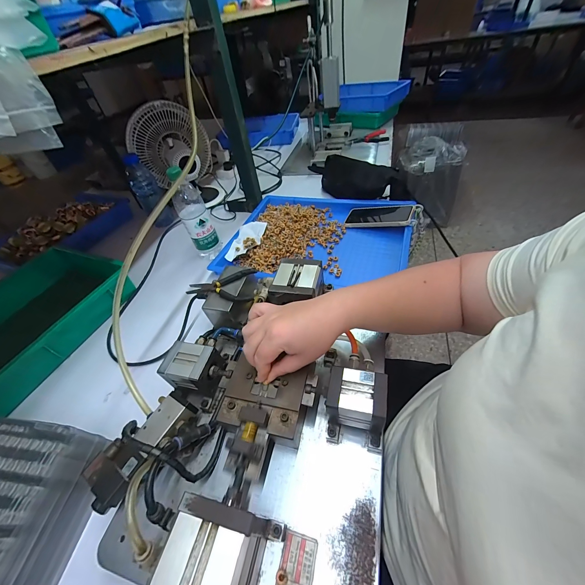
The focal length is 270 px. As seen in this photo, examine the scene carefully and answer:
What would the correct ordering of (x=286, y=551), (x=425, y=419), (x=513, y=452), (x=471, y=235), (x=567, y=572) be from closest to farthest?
(x=567, y=572), (x=513, y=452), (x=286, y=551), (x=425, y=419), (x=471, y=235)

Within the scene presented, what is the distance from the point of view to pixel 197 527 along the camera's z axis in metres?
0.239

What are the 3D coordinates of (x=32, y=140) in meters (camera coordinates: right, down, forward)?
(-0.282, -0.165, 0.288)

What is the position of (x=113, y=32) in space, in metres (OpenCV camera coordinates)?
(-0.262, -0.380, 0.387)

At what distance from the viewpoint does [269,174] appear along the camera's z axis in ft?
3.292

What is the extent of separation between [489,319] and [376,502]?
24.2 centimetres

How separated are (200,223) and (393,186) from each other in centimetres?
51.4

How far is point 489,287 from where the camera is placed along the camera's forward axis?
0.305 meters

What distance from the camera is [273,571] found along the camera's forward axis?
0.265m

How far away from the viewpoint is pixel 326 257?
0.636 metres

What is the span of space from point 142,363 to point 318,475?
0.377 m

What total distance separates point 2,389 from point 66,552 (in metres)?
0.284

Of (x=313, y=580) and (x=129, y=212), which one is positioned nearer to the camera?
(x=313, y=580)

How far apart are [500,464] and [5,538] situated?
484 millimetres

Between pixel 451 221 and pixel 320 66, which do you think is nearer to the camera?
pixel 320 66

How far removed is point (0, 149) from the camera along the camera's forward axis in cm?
26.6

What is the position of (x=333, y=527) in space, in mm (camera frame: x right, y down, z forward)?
(43, 249, 281)

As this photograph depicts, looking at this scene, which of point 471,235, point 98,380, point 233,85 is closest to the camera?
point 98,380

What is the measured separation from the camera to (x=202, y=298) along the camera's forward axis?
0.506m

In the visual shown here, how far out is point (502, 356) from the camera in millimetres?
224

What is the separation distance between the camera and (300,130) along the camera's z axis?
1293 mm

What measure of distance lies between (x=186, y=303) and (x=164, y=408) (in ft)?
0.738

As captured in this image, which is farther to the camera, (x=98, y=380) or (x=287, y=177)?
(x=287, y=177)
